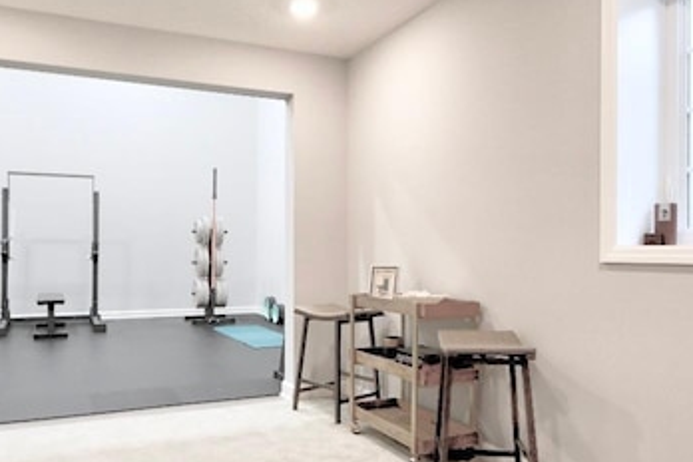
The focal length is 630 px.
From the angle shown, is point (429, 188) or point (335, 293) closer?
point (429, 188)

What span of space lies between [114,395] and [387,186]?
2.41m

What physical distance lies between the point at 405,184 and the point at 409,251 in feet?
1.37

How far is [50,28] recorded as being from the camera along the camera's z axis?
3.73 metres

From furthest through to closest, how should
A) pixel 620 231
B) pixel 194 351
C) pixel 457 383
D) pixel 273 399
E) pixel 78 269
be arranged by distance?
pixel 78 269 → pixel 194 351 → pixel 273 399 → pixel 457 383 → pixel 620 231

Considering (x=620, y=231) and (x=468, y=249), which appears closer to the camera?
(x=620, y=231)

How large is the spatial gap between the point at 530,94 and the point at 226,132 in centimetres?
707

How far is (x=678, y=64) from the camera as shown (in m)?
2.47

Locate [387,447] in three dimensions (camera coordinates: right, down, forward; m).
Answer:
(0.22, 1.15, 3.26)

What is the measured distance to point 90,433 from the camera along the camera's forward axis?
137 inches

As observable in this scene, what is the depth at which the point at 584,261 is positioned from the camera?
8.30 feet

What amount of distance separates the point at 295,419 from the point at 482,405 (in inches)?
49.3

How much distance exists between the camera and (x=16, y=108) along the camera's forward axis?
8239 mm

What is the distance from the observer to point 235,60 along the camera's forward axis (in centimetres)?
422

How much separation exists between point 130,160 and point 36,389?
480 cm

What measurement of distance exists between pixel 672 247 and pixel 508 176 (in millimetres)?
920

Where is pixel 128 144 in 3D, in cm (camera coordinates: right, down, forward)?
(-303, -119, 875)

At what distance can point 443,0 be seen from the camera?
11.4 feet

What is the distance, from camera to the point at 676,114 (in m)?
2.46

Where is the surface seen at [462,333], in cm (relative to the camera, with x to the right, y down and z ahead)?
(51, 45, 272)

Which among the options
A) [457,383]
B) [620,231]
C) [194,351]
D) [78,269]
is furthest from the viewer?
[78,269]

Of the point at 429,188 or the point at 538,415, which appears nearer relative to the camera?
the point at 538,415

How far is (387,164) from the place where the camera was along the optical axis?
403 centimetres
